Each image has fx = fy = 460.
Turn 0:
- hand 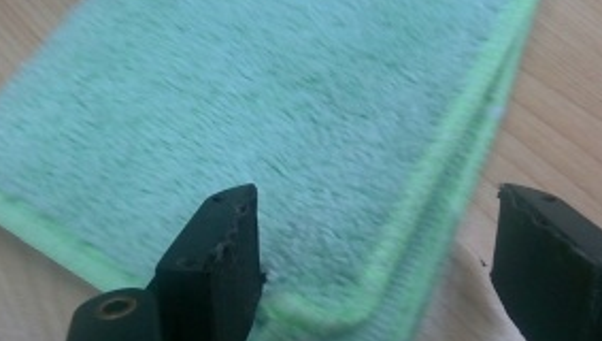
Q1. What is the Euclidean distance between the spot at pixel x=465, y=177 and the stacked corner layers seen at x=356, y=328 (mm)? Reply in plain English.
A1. The distance of the spot at pixel x=465, y=177 from the stacked corner layers seen at x=356, y=328 is about 52 mm.

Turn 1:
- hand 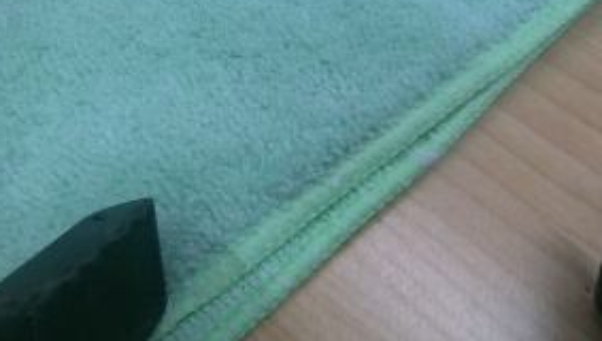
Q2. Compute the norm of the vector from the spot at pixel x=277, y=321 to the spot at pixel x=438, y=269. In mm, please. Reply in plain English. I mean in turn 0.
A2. The 3D distance between the spot at pixel x=277, y=321 and the spot at pixel x=438, y=269 comes to 43 mm.

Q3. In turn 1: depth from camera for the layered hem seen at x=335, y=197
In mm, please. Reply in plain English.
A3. The camera sees the layered hem seen at x=335, y=197 at a depth of 93 mm.

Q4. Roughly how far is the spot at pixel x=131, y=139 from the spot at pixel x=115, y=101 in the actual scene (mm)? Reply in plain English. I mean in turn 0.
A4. The vector from the spot at pixel x=131, y=139 to the spot at pixel x=115, y=101 has a length of 15 mm.

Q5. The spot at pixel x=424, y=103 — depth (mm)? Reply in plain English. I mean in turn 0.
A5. The spot at pixel x=424, y=103 is at a depth of 139 mm.

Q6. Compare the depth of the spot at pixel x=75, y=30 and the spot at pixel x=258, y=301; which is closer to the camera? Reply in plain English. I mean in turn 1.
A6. Between the spot at pixel x=75, y=30 and the spot at pixel x=258, y=301, the lens is nearest to the spot at pixel x=258, y=301.

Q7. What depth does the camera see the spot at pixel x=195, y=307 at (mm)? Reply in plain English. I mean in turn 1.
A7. Seen from the camera, the spot at pixel x=195, y=307 lies at a depth of 85 mm.

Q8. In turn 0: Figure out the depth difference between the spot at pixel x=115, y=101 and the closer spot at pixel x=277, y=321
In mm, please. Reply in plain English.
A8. The camera's distance to the spot at pixel x=115, y=101 is greater than its distance to the spot at pixel x=277, y=321 by 39 mm.

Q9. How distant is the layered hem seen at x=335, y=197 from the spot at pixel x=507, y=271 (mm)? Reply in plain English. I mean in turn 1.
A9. The estimated distance from the layered hem seen at x=335, y=197 to the spot at pixel x=507, y=271 is 41 mm.

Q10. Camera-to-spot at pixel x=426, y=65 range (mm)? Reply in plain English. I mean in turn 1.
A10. The range from the camera to the spot at pixel x=426, y=65 is 104 mm.

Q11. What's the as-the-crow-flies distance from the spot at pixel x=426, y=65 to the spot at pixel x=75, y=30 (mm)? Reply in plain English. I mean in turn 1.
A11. Measured in 3D, the distance from the spot at pixel x=426, y=65 to the spot at pixel x=75, y=30 is 84 mm.

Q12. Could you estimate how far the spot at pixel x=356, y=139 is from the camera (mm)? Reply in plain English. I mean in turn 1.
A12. The spot at pixel x=356, y=139 has a depth from the camera of 97 mm.

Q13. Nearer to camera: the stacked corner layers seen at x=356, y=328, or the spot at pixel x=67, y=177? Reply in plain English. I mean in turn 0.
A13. Between the stacked corner layers seen at x=356, y=328 and the spot at pixel x=67, y=177, the one that comes first in depth is the stacked corner layers seen at x=356, y=328.

